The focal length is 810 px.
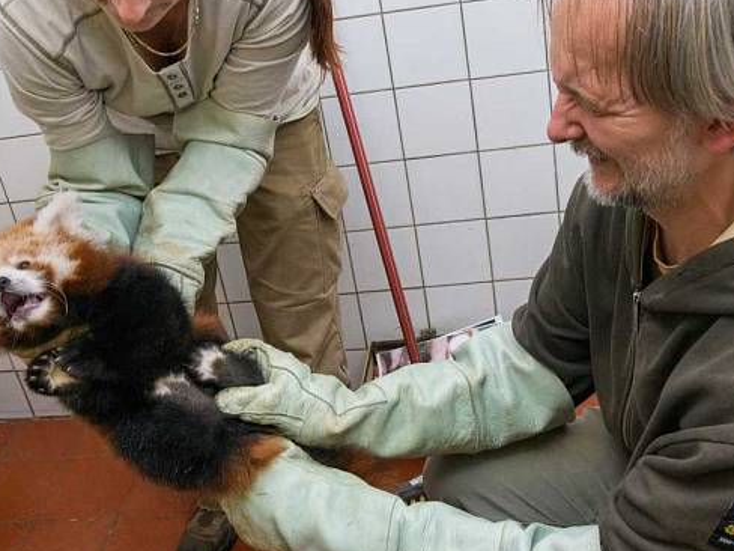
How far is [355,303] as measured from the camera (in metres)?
2.31

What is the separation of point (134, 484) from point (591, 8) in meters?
1.82

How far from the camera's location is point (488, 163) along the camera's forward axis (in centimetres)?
208

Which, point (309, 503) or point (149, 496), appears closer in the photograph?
point (309, 503)

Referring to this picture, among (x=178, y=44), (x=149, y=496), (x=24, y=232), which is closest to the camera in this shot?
(x=24, y=232)

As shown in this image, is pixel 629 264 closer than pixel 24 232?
Yes

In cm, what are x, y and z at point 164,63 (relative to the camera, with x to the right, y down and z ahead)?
(-36, -38, 143)

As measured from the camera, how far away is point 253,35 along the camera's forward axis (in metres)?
1.40

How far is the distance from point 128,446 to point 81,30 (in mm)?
715

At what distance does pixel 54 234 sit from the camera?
118cm

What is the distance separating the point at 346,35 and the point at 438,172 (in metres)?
0.42

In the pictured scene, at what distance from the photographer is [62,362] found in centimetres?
110

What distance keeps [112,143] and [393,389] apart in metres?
0.72

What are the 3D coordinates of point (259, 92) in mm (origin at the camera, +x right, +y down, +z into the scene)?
(-199, -337, 1478)

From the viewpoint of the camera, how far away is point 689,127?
0.83 metres

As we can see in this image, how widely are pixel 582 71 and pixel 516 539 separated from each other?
0.54 meters

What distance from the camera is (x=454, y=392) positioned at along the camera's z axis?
122 cm

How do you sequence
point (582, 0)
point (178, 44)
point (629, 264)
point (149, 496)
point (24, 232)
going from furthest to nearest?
1. point (149, 496)
2. point (178, 44)
3. point (24, 232)
4. point (629, 264)
5. point (582, 0)

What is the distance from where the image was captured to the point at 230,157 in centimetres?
147

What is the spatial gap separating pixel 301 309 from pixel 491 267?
633mm

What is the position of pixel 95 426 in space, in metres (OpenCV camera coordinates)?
(-0.38, 0.21, 1.13)

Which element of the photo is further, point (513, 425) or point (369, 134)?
point (369, 134)

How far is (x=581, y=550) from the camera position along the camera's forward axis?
925mm
